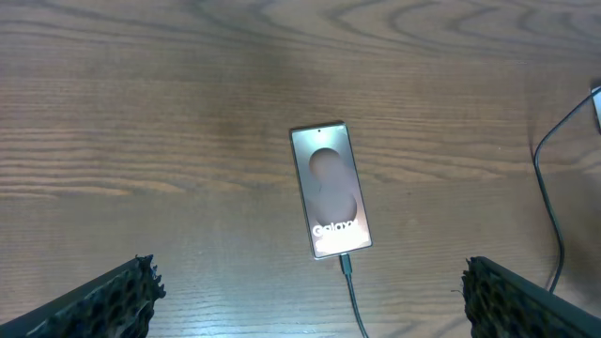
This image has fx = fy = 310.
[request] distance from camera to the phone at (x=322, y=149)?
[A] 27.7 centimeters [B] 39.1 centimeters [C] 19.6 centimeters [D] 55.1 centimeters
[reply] [B]
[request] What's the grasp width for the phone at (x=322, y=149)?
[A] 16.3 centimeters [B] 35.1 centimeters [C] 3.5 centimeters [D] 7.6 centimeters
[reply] [D]
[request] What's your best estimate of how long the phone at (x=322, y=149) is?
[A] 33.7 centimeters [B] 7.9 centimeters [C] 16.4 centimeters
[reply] [C]
